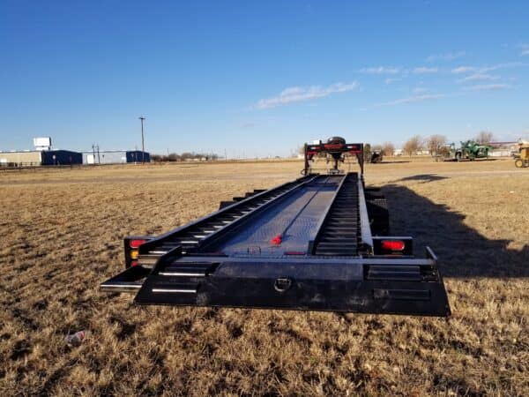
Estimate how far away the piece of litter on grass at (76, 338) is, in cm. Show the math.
Endpoints: (65, 341), (85, 334)
True size ~ 18.9 cm
Size in pixels = sqrt((85 - 65)**2 + (341 - 334)**2) = 21 px
Focal length ~ 380 px
Distance = focal length * true size / size in pixels = 380 * 18.9 / 21 = 342.0 cm
